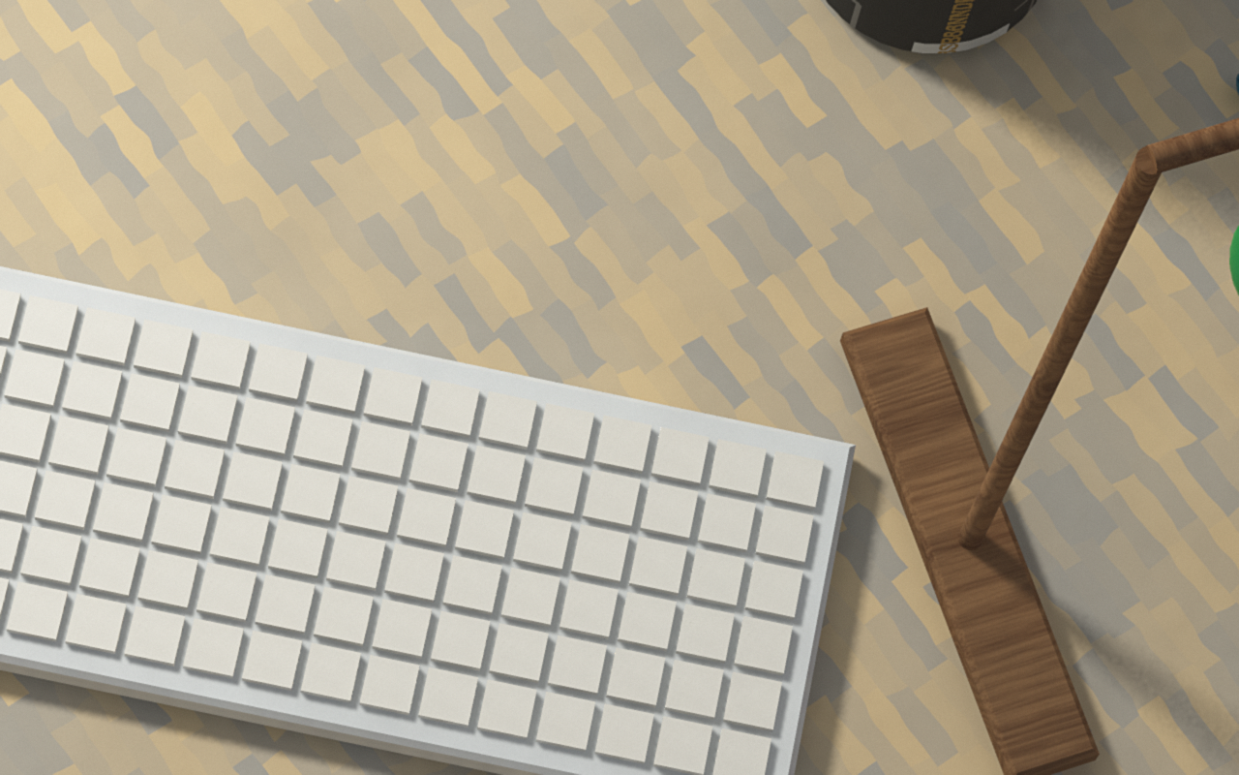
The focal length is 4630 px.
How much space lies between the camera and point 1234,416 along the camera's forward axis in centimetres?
153.5

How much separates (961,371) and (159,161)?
27.5 cm

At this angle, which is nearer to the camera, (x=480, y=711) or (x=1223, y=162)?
(x=480, y=711)

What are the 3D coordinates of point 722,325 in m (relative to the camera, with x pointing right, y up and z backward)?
(0.034, 0.021, -1.533)

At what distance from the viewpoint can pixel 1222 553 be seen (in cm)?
151.9

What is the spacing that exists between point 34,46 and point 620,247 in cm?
20.7

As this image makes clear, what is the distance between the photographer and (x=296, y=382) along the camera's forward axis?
149.7 centimetres

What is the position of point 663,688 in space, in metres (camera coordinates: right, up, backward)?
(0.014, -0.096, -1.475)

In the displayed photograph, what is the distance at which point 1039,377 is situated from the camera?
1349 millimetres

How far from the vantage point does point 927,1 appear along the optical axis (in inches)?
60.06

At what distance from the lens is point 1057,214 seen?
155.5cm

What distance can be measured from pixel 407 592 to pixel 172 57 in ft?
0.68

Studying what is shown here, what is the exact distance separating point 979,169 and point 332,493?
25.0cm

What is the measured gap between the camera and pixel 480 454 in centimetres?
149.3

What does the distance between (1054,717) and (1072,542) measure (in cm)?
6.5

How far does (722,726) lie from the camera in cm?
147.2

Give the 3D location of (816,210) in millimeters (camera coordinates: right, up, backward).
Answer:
(66, 59, -1549)

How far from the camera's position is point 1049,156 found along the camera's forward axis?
1.56 meters

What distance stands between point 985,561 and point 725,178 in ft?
0.52
